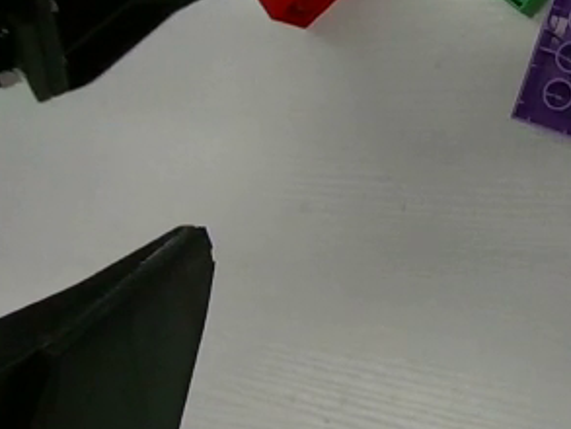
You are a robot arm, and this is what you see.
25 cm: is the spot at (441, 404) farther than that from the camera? Yep.
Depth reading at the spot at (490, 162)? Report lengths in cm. Roughly 33.8 cm.
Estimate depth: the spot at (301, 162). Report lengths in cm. Roughly 39.0 cm.
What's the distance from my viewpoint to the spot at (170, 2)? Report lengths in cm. Roughly 27.6 cm.
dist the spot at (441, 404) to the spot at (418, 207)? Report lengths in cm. Roughly 9.2 cm.
